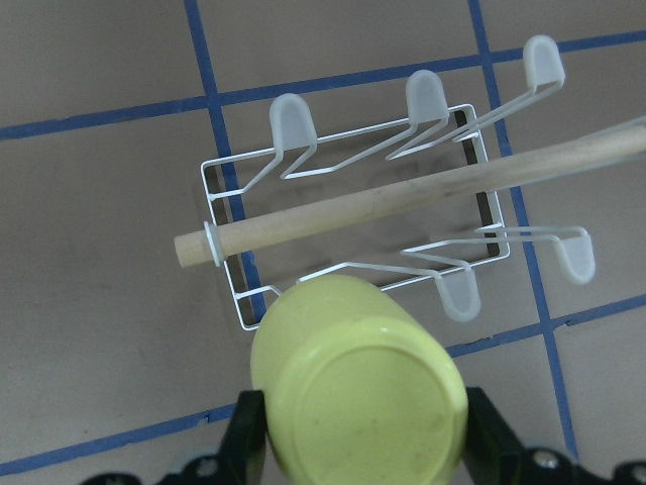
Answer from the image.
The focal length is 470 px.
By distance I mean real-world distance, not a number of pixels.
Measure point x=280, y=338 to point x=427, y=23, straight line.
0.340 m
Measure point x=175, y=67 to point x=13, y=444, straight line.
0.303 m
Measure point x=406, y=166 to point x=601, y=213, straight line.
0.186 m
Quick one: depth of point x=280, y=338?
0.156 m
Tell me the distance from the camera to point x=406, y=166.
0.391 m
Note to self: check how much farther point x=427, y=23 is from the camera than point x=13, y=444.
0.060 m
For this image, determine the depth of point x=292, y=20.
0.379 m
